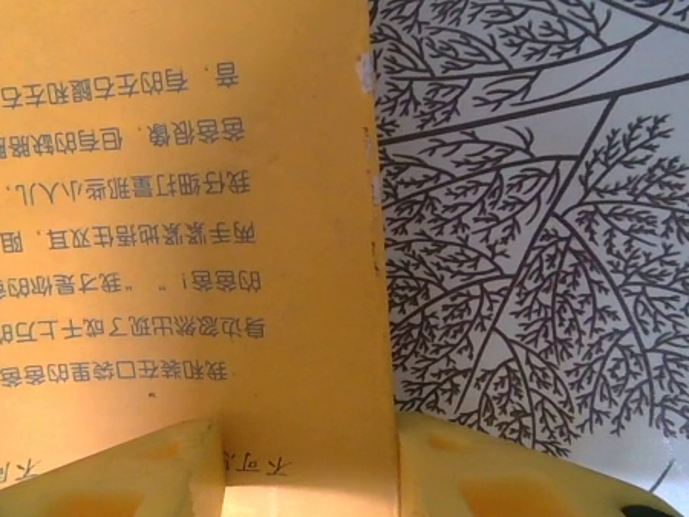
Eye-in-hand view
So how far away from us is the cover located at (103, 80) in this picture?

79 mm

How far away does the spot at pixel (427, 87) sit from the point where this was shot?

86 mm

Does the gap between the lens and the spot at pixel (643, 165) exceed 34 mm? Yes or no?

yes

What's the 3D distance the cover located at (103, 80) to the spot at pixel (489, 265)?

62 mm

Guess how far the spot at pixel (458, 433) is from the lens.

85 mm

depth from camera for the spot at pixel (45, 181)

83 mm

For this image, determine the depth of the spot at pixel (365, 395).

88 mm

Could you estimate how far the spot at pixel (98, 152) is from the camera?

81 mm

